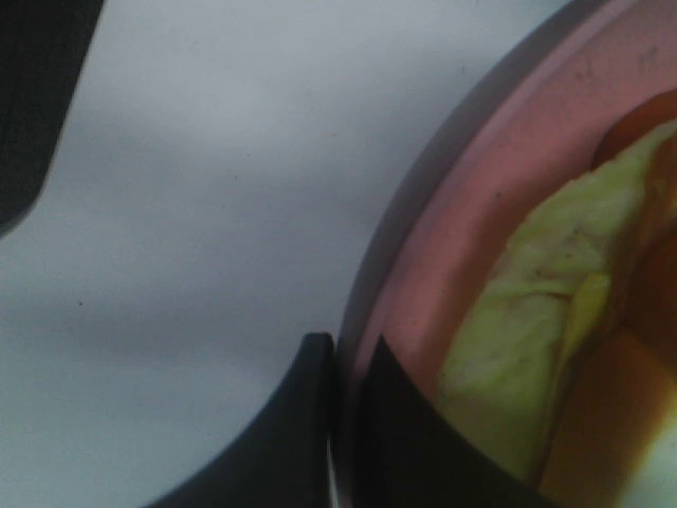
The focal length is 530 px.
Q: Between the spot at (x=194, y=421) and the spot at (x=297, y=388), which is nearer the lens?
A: the spot at (x=297, y=388)
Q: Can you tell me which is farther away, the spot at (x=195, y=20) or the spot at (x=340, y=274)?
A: the spot at (x=340, y=274)
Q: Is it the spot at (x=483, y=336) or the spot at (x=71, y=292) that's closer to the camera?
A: the spot at (x=483, y=336)
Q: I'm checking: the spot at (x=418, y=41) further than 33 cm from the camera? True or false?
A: false
